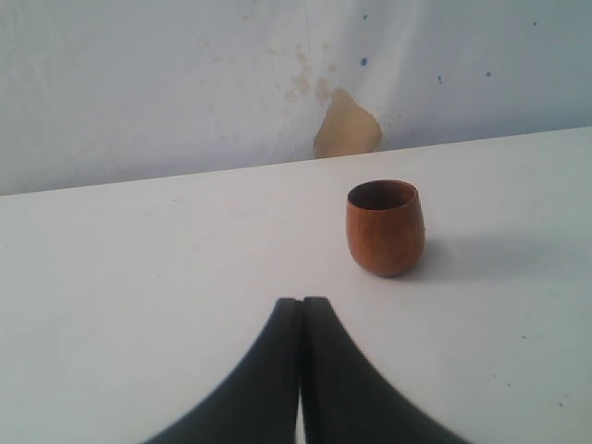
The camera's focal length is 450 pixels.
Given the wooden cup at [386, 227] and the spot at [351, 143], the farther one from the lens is the spot at [351, 143].
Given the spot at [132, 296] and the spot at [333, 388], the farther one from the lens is the spot at [132, 296].
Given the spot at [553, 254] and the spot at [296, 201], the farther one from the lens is the spot at [296, 201].
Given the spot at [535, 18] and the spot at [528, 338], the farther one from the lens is the spot at [535, 18].
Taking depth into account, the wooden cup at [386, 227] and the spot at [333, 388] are 33.4 cm apart.
